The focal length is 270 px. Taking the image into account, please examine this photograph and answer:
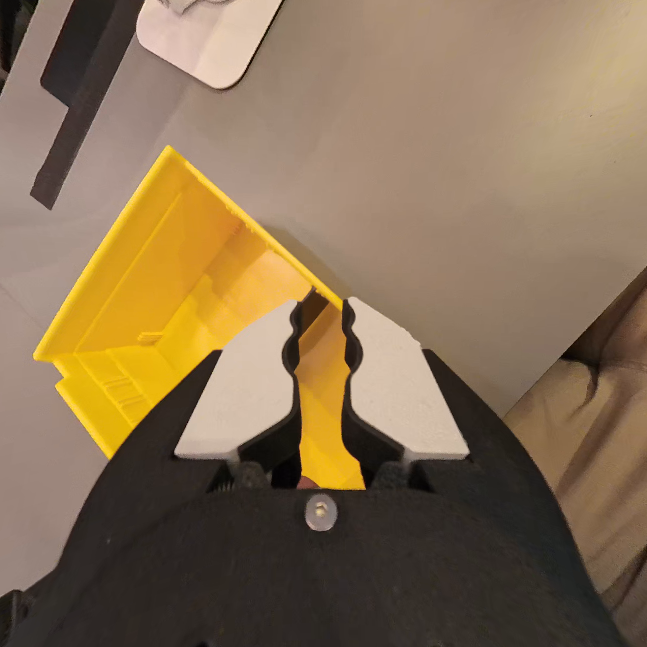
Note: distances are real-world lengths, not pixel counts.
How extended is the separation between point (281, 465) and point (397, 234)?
0.249 metres

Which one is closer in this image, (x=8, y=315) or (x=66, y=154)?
(x=66, y=154)

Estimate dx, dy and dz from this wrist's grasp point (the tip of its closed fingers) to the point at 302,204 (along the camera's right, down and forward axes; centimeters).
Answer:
(-2.2, -11.2, 13.4)

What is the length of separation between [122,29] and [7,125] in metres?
0.226

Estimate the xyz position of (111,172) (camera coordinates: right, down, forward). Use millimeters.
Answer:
(-267, -190, 341)

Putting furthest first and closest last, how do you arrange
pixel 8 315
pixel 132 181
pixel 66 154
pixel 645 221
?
1. pixel 8 315
2. pixel 66 154
3. pixel 132 181
4. pixel 645 221

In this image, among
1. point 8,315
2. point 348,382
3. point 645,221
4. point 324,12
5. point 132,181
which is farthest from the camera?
point 8,315

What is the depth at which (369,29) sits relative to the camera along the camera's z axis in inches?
10.09

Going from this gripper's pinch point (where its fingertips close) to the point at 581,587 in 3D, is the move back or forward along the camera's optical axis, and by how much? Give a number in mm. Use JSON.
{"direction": "back", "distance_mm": 99}

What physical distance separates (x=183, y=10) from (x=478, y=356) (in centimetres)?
47.8

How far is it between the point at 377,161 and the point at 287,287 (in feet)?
0.485

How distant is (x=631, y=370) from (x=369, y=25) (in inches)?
15.49

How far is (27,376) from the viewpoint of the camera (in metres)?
0.400

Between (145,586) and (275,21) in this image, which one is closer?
(145,586)

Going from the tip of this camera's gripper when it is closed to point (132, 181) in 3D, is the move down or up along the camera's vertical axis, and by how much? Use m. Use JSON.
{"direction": "up", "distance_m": 0.164}

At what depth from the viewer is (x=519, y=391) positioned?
0.230 metres

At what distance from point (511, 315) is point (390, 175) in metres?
0.165

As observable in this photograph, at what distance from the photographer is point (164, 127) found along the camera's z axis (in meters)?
0.319

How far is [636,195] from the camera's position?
0.207m

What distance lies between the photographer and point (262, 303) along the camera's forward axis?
0.942 feet

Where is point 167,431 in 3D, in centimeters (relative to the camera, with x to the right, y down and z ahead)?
(-3.8, 2.6, 6.7)

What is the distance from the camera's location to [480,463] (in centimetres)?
6.0

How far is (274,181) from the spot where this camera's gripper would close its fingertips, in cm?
20.5

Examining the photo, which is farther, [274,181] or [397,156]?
[274,181]

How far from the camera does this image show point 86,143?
35.1 centimetres

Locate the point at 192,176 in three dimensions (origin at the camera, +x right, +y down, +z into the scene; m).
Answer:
(-0.104, -0.117, 0.216)

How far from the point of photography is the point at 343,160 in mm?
265
